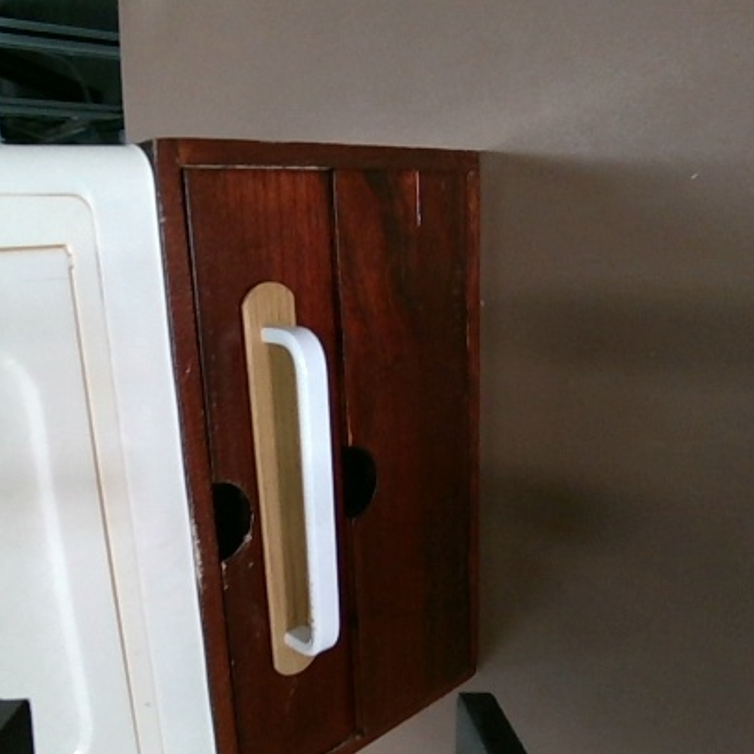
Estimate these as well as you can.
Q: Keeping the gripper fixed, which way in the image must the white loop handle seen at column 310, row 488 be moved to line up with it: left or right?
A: left
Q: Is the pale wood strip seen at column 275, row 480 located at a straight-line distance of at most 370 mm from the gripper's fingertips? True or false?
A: True.
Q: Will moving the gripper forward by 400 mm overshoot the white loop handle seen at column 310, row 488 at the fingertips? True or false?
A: True.
